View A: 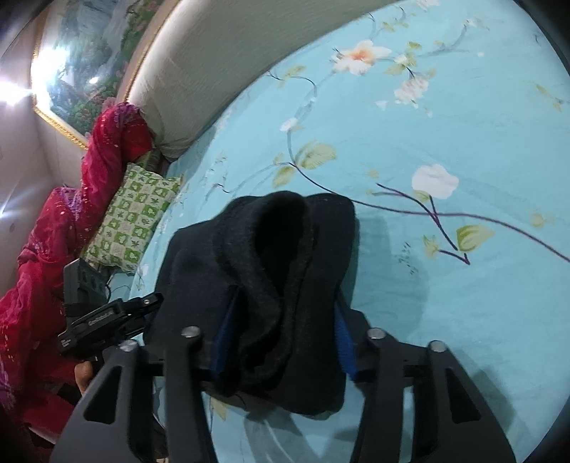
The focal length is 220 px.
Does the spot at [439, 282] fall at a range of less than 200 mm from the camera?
Yes.

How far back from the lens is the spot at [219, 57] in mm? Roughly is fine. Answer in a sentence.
I'd say 389 mm.

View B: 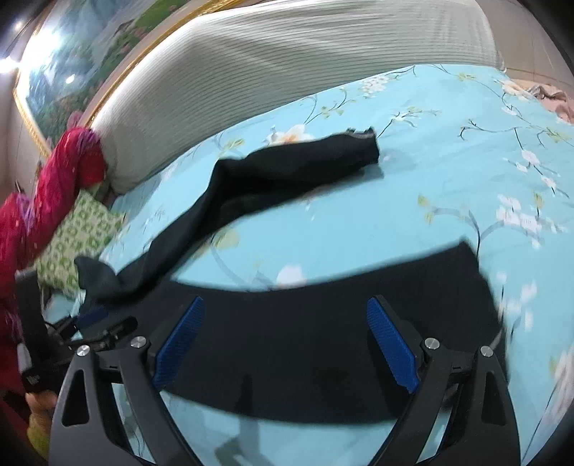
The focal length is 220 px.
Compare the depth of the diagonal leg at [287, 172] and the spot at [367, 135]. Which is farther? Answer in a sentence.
The diagonal leg at [287, 172] is farther.

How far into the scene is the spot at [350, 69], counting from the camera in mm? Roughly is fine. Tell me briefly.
About 395 mm from the camera.

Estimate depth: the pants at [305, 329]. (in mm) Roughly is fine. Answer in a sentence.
The depth is 148 mm.

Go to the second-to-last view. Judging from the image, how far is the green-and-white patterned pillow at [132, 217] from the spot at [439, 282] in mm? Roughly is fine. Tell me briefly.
Somewhere around 691 mm.

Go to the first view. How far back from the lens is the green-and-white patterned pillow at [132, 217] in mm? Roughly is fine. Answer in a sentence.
The camera is 532 mm from the green-and-white patterned pillow at [132, 217].

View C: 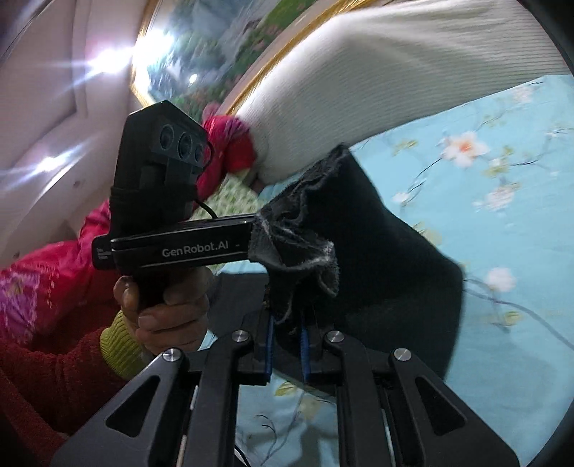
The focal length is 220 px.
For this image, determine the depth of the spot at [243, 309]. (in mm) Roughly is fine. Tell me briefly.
388 mm from the camera.

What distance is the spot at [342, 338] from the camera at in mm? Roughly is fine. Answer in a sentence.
It's roughly 78 mm from the lens.

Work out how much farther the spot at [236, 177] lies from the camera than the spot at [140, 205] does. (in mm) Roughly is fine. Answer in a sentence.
Depth difference is 695 mm.

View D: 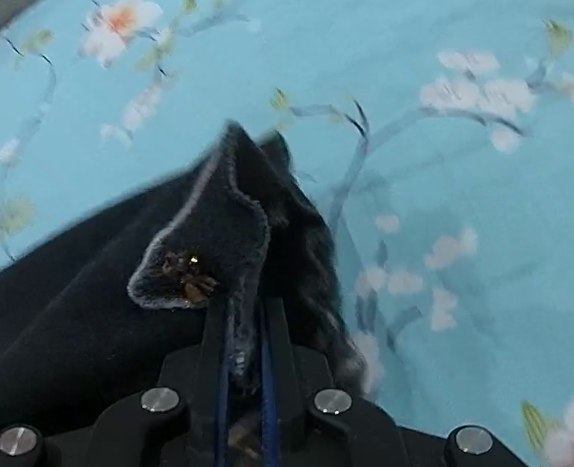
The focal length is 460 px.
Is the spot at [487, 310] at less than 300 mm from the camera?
Yes.

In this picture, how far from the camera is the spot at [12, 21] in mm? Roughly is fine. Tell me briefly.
Roughly 516 mm.

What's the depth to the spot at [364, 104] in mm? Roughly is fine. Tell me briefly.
Approximately 196 mm.

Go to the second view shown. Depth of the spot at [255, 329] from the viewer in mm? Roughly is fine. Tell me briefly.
Around 167 mm.

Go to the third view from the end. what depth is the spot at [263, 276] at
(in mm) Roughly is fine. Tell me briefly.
Looks like 215 mm.

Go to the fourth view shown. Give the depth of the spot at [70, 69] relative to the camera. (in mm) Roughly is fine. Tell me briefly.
Approximately 412 mm.

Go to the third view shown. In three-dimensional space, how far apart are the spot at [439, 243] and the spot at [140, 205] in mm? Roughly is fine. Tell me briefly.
About 288 mm.

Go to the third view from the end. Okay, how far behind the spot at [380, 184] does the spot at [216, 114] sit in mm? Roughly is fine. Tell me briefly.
Close to 272 mm.

